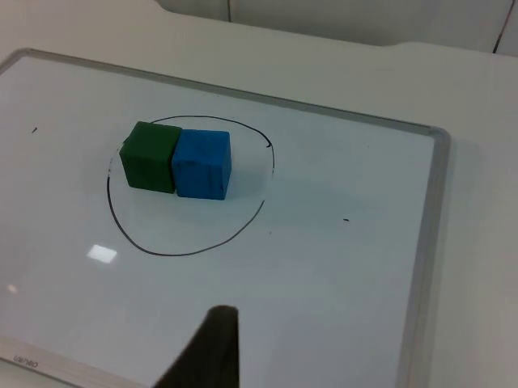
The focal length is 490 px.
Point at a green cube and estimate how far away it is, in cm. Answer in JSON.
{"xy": [146, 151], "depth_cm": 47.2}
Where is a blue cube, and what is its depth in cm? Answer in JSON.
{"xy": [202, 161], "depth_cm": 46.1}
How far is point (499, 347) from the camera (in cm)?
39.3
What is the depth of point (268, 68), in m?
0.665
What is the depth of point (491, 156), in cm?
54.3
